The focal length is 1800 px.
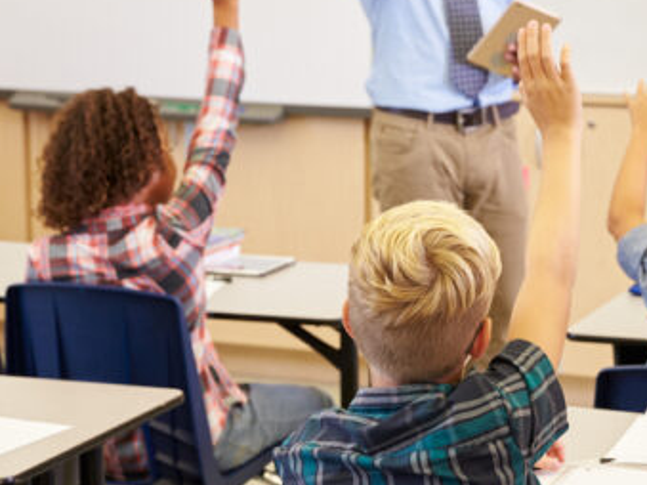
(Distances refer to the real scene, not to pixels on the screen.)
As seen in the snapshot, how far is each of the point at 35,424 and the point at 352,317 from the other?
1004 mm

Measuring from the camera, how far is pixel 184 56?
6.31m

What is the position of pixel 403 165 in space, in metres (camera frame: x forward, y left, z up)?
(5.03, -0.22, 0.22)

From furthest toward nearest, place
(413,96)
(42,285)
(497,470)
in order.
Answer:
(413,96), (42,285), (497,470)

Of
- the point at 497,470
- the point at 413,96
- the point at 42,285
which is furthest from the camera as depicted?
the point at 413,96

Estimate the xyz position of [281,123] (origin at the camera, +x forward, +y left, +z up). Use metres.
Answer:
(6.16, 0.14, 0.40)

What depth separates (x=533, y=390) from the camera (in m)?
1.99

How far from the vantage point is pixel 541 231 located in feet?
7.29

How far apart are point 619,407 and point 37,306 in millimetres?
1187

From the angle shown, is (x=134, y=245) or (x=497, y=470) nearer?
(x=497, y=470)

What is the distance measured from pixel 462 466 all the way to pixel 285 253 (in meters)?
4.24

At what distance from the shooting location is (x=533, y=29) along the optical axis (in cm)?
228

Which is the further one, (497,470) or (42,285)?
(42,285)

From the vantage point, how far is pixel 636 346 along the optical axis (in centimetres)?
377

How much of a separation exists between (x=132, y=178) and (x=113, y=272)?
189 mm

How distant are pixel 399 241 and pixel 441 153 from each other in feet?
9.82

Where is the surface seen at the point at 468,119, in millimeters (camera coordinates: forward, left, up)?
(5045, -407, 345)

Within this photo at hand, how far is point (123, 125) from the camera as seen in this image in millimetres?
3510

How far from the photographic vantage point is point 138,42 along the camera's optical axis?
20.9 feet

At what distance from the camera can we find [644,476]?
99.5 inches

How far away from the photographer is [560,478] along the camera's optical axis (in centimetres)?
253

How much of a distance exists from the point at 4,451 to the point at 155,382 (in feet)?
2.41

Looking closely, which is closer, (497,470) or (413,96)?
(497,470)
